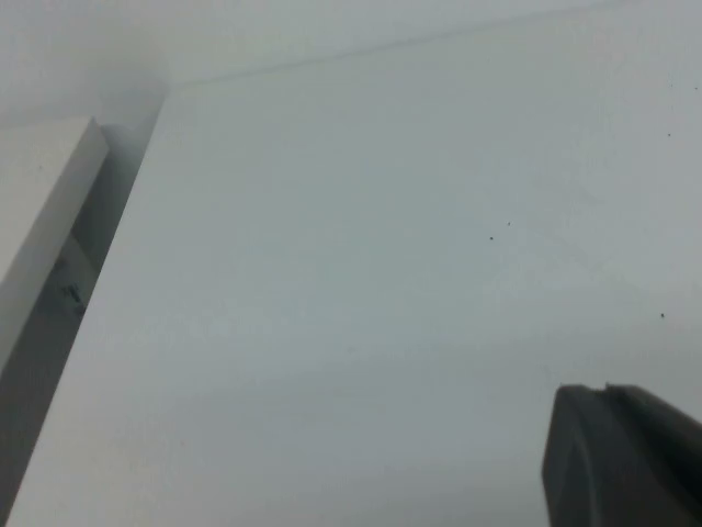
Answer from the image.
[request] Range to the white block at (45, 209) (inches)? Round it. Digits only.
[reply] 19
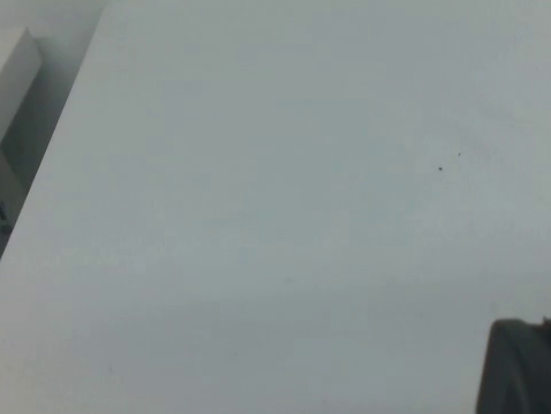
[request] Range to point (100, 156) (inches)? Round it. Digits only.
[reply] 17
